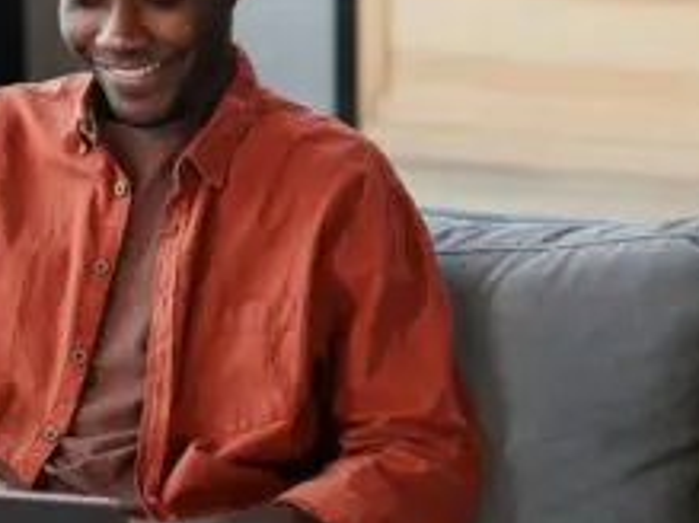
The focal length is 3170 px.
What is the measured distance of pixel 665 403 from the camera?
296 cm

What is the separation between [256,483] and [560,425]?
0.31m

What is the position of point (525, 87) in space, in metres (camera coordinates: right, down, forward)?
(0.36, -0.36, 6.49)

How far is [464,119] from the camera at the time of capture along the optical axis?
21.5 ft

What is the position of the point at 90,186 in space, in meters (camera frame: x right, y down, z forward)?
(-0.24, -0.07, 2.95)

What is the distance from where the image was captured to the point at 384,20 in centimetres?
655

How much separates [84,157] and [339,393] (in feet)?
1.09

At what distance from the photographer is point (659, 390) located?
9.72 feet

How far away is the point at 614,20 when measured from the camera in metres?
6.37

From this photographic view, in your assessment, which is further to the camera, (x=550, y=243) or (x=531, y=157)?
(x=531, y=157)

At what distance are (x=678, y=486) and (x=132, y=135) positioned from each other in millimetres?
607

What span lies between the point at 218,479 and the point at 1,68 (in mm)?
4009

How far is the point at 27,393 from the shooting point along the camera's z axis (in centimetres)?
292

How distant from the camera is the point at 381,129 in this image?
21.7ft

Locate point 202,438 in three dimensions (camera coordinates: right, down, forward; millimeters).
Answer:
(-132, 159, 2859)

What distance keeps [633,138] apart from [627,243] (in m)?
3.41

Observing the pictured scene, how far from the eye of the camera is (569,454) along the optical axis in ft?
9.76

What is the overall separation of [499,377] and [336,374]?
0.63 feet

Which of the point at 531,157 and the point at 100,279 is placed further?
the point at 531,157

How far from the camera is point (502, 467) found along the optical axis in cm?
300
